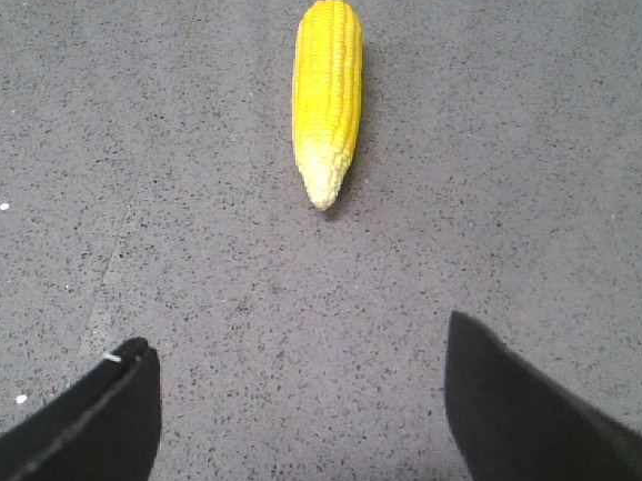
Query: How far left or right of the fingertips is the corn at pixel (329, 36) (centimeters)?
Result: Right: 1.9 centimetres.
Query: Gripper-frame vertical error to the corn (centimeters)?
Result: Up: 5.9 centimetres.
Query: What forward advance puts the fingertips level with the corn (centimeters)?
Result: Roughly 30.8 centimetres.
